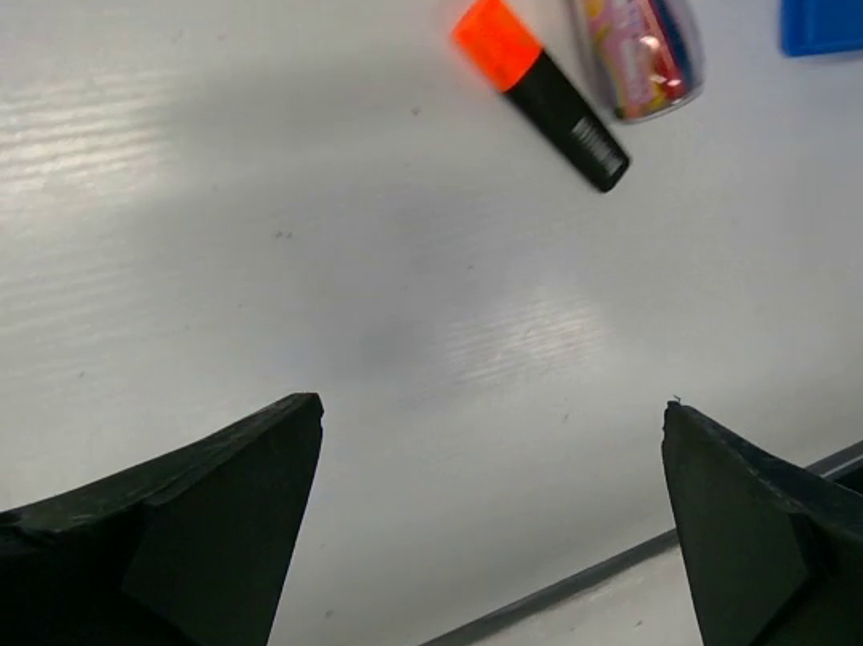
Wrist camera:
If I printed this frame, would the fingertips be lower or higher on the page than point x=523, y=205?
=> Lower.
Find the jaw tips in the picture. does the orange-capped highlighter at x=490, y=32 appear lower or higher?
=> Higher.
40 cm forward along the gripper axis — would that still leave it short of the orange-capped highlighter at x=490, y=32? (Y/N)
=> N.
